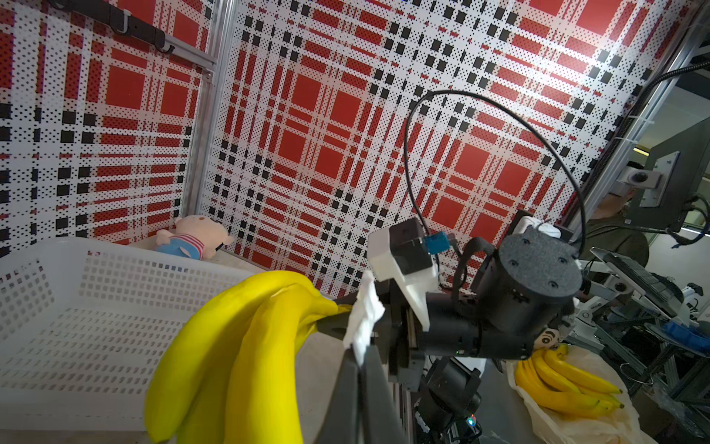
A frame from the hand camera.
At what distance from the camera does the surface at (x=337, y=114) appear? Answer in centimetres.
67.5 centimetres or so.
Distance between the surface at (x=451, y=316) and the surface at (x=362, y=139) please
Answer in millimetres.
approx 537 millimetres
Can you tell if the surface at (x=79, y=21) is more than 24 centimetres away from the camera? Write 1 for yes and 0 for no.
1
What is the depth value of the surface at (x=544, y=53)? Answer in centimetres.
It's about 58.2 centimetres away.
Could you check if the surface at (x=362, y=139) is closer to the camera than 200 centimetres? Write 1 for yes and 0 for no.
1
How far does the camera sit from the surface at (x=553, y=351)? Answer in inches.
28.7 inches, roughly.
